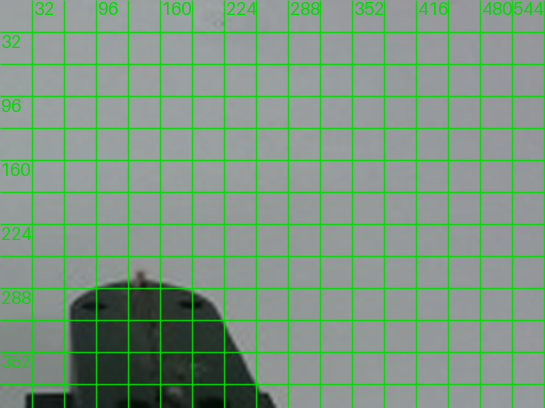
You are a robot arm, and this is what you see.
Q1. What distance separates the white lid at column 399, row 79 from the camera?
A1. approximately 19.4 cm

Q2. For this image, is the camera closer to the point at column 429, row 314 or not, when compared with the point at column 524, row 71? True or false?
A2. true

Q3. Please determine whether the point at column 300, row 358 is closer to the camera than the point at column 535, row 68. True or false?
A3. true

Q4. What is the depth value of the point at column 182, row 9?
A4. approximately 20.1 cm

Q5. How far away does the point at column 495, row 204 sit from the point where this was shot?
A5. approximately 16.5 cm

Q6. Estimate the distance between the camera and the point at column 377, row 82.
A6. approximately 19.1 cm

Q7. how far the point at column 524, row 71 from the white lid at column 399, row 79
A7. approximately 3.1 cm

